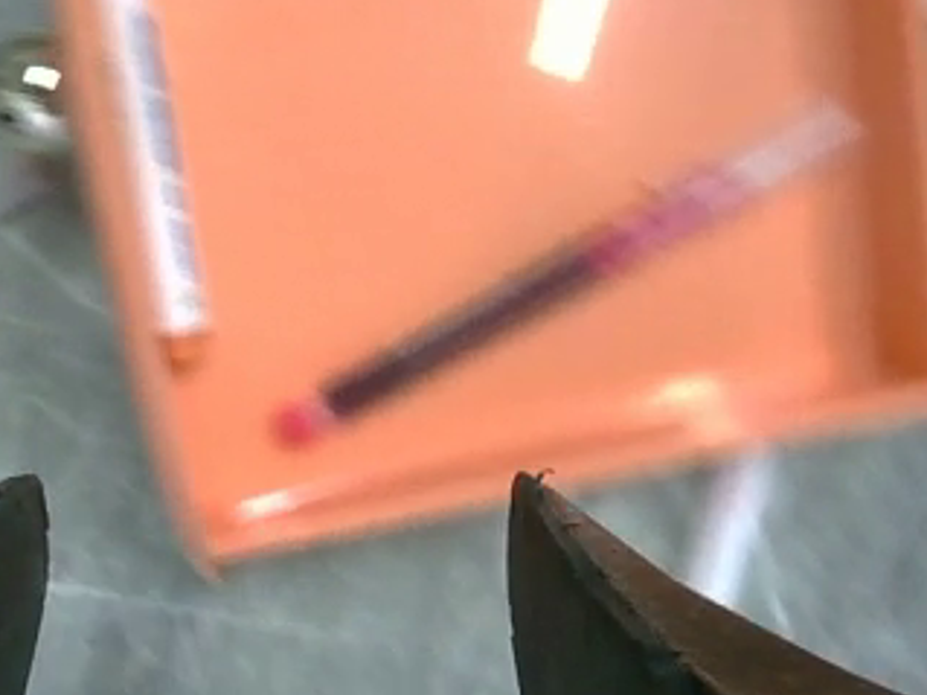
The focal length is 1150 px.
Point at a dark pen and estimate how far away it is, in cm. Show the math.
Pixel: (565, 286)
Edge pixels: (275, 427), (850, 121)
Size in pixels = √((850 - 275)² + (427 - 121)²) = 651 px
Real size ≈ 15.3 cm
Depth = focal length × real size / size in pixels = 1150 × 15.3 / 651 = 27.0 cm
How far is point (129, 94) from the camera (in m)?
0.245
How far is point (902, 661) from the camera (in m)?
0.297
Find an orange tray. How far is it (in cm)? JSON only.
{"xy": [376, 53], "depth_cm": 25.5}
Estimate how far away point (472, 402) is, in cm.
26.8
